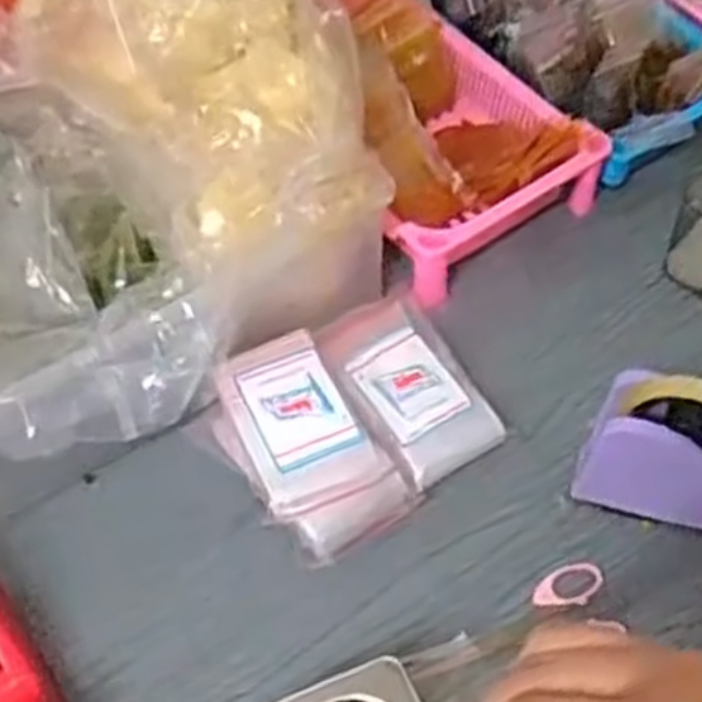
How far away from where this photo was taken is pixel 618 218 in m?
0.905

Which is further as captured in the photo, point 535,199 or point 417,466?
point 535,199

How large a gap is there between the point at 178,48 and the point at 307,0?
0.308ft

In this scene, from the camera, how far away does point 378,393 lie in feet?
2.458

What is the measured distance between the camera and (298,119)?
745mm

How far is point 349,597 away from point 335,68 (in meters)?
0.354

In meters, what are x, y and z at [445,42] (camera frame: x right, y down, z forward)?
(0.085, -0.267, 0.956)

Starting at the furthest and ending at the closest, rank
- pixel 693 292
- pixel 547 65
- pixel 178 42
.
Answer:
pixel 547 65
pixel 693 292
pixel 178 42

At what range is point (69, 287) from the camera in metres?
0.733

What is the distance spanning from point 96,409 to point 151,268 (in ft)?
0.453

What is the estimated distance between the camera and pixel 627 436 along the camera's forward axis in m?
0.695

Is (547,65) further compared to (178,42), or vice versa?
(547,65)

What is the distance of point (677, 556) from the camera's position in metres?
0.700

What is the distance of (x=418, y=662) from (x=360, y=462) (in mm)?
137

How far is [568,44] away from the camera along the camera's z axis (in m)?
0.953

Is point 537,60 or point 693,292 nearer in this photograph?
point 693,292

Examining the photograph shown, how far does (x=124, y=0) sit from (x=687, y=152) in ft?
1.518

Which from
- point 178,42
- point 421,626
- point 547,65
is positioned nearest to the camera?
point 421,626

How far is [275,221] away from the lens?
2.318 ft

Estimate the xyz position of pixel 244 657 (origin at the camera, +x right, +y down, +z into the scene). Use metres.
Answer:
(-0.069, 0.198, 0.675)

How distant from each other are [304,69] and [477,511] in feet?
1.053

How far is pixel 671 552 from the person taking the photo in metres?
0.701

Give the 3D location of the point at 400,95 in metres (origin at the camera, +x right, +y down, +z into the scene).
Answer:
(0.043, -0.210, 0.907)
